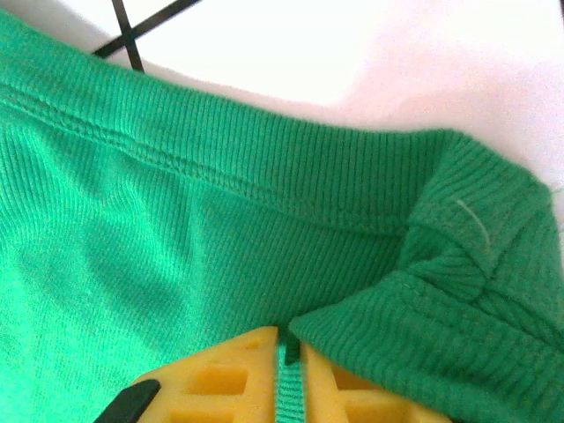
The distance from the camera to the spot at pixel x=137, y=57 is 10.2 centimeters.
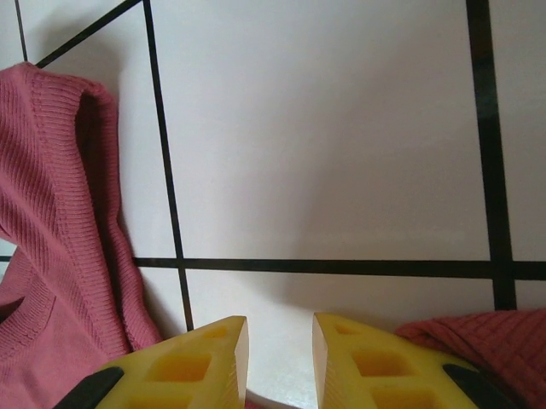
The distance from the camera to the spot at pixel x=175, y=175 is 12.0 centimeters.
